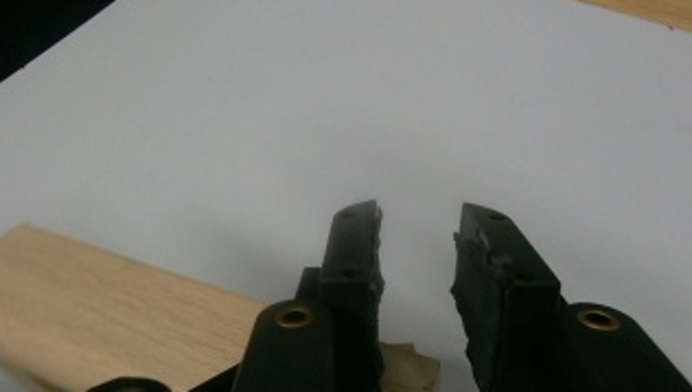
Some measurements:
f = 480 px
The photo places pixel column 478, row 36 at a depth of 30 cm.
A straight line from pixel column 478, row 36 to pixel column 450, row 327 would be 19 cm long.
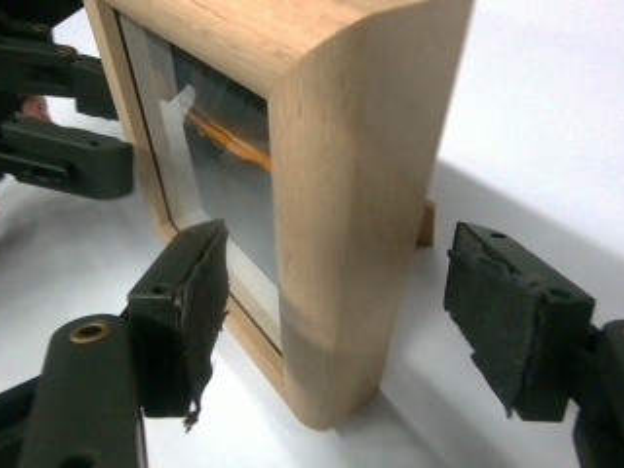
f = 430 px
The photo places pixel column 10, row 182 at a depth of 28 cm.
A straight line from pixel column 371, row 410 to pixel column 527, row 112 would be 14 cm long.
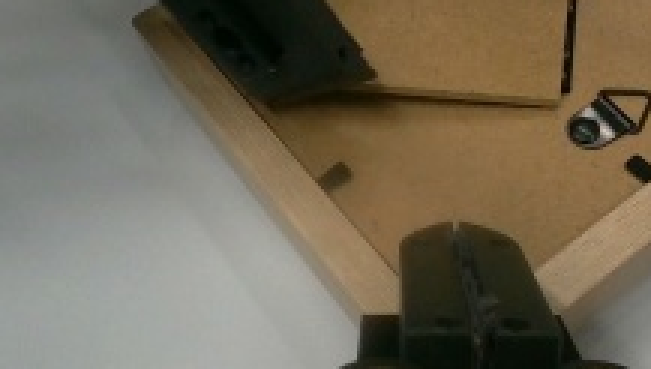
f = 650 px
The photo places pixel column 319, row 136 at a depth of 14 cm.
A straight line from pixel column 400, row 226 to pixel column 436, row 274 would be 4 cm long.
